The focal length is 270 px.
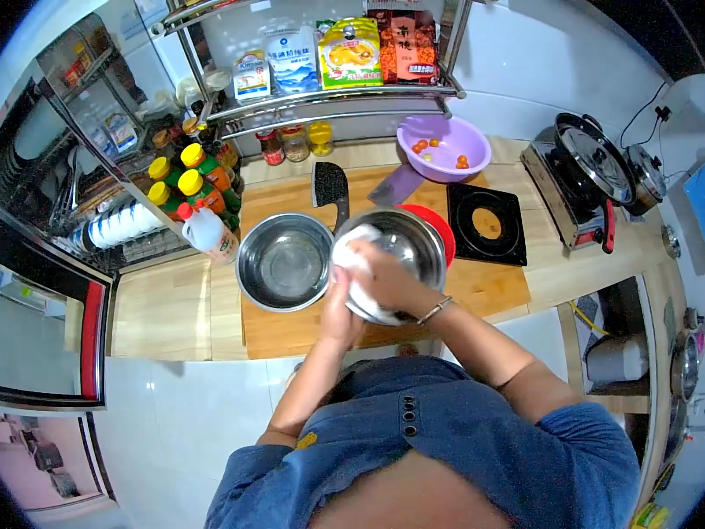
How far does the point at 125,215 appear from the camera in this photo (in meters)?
0.498

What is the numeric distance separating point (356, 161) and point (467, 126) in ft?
1.202

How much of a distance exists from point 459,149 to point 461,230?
0.290 meters

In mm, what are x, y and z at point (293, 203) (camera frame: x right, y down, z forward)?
(-161, -167, 717)

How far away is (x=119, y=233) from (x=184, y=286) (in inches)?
9.78

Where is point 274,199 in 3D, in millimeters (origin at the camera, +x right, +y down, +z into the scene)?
(-214, -177, 709)

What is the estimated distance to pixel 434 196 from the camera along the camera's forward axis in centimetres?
70.0

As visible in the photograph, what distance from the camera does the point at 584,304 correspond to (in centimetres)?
122.8

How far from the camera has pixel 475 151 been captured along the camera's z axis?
0.722 meters

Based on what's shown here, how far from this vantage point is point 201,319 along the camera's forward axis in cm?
59.8

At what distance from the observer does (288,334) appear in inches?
23.35

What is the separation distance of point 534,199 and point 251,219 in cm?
87.7

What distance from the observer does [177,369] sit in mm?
1349

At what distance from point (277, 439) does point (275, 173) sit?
0.687 metres

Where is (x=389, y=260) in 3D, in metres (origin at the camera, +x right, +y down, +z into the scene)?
(0.047, -0.005, 0.343)

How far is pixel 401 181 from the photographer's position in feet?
2.441

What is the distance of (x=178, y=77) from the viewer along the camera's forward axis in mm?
427

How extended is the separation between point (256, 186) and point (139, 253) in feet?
1.456
